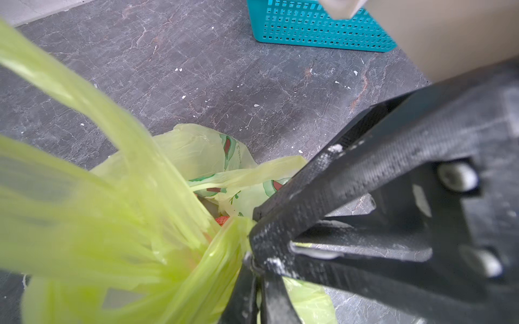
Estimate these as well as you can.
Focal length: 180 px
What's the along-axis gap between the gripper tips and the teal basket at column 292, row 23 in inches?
11.8
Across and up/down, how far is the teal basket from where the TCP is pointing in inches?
2.2 right; 5.3 up
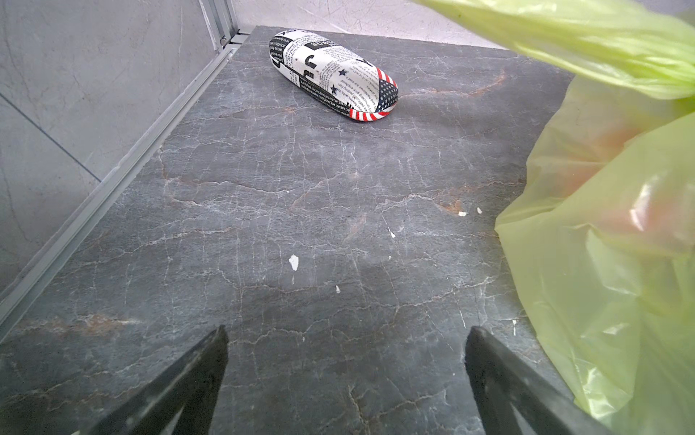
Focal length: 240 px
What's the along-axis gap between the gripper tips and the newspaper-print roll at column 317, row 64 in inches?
7.8
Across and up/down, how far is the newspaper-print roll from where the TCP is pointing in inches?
1.1 left; 3.9 up
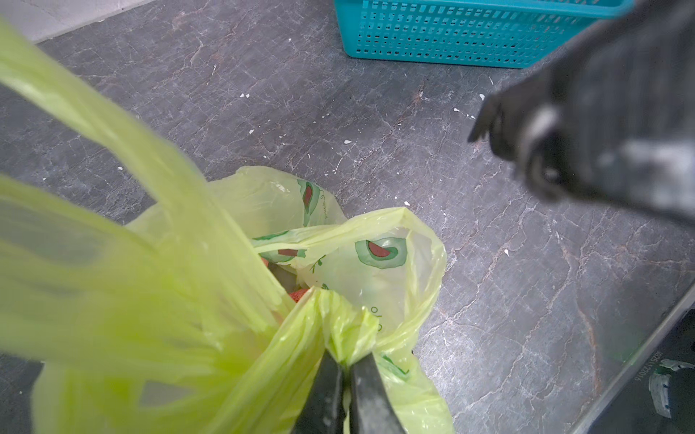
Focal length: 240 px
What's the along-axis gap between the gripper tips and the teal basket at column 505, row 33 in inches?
11.6
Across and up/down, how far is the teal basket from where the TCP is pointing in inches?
7.7 right; 5.2 up
